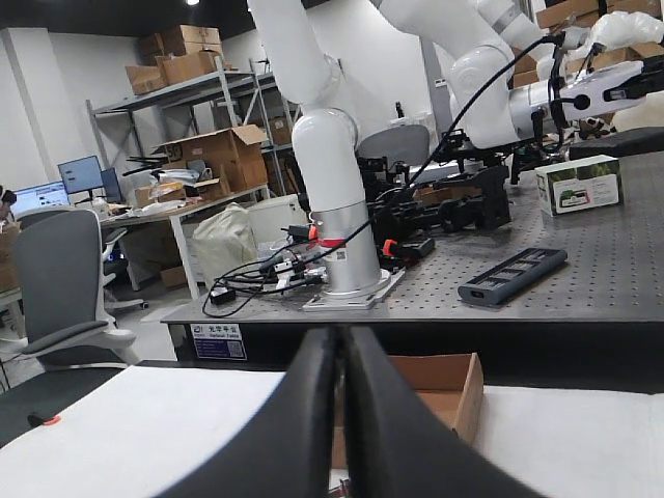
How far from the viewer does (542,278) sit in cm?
79.4

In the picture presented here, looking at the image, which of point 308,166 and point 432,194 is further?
point 432,194

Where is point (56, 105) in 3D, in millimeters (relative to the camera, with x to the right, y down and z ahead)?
(-2814, -1221, 5094)

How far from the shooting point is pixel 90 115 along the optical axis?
5350 millimetres

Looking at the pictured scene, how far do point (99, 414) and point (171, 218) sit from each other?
311.2 cm

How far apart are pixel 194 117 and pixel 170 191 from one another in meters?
2.100

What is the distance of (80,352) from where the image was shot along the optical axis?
1.752 meters

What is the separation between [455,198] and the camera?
1219 millimetres

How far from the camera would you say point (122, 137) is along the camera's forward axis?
568.8 cm

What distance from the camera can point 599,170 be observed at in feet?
3.641

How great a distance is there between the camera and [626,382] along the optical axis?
1.909ft

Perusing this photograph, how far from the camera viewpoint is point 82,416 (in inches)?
31.17

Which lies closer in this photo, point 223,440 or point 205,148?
point 223,440

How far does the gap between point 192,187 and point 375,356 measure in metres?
4.186

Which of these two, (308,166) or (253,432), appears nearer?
(253,432)

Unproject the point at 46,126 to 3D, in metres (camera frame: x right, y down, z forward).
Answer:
(-2.849, -0.991, 4.976)

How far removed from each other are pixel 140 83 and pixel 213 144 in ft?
4.465

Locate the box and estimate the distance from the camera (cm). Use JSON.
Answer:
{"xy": [447, 392], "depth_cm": 63.6}
